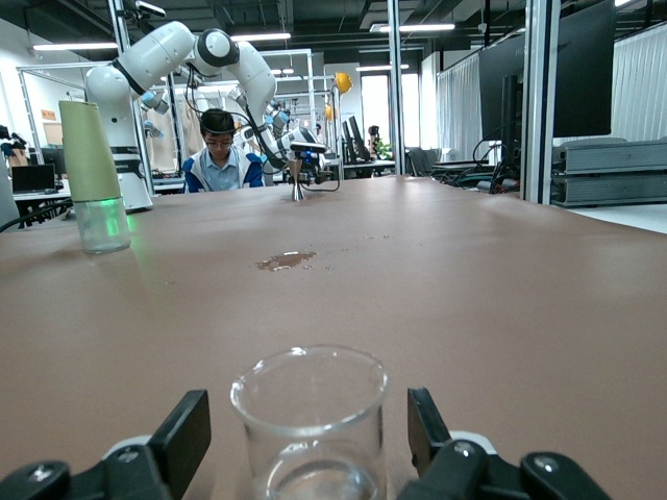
Q: Which of right or left would make the claim 'the spill @ (286, 260) isn't on the gripper's ___' a lie, judging by the camera view?
A: left
Q: If both were the same real size, which would look bigger in the photo: the spill @ (286, 260) or the cup @ (306, 403)?
A: the cup
Q: Moving the cup @ (306, 403) and the spill @ (286, 260) only sideways so that one eclipses the other as seen from the camera, which gets eclipsed, the cup @ (306, 403) or the spill @ (286, 260)?
A: the spill
